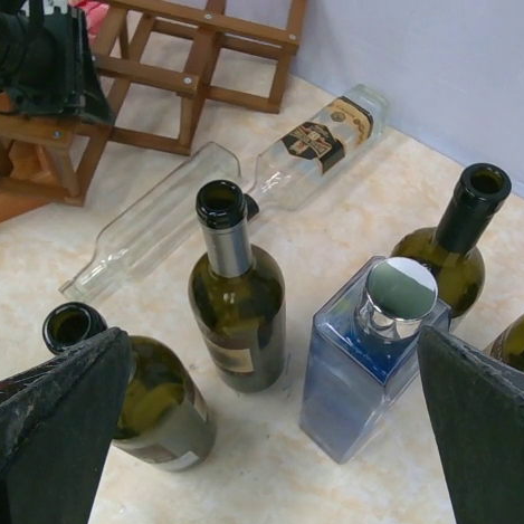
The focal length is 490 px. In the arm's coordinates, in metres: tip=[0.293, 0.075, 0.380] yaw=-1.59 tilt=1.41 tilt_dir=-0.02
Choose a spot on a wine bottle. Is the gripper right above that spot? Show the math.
Wine bottle: pixel (439, 246)
Where the gripper would land: (270, 489)
Gap right in the image ≈ 0.113 m
Gap up in the image ≈ 0.126 m
Image right, in the arm's axes = (cos(yaw), sin(yaw)) = (cos(-1.59), sin(-1.59)) = (-0.019, -1.000)
Image up, in the arm's axes = (-sin(yaw), cos(yaw)) = (1.000, -0.019)
Move = gap right × image right + gap up × image up = 0.113 × (-0.019, -1.000) + 0.126 × (1.000, -0.019) = (0.124, -0.115) m
Goal = tip + move = (0.293, 0.075) + (0.124, -0.115) = (0.417, -0.040) m
Distance to move = √(0.124² + (-0.115)²) = 0.169 m
Lined up (within 0.02 m)? 0.169 ≥ 0.02, so no
